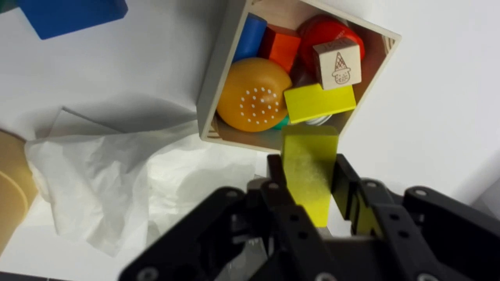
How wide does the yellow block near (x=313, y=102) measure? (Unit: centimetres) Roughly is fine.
3cm.
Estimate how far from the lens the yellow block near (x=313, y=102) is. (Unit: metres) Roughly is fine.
0.25m.
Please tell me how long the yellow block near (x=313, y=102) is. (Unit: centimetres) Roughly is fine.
6cm.
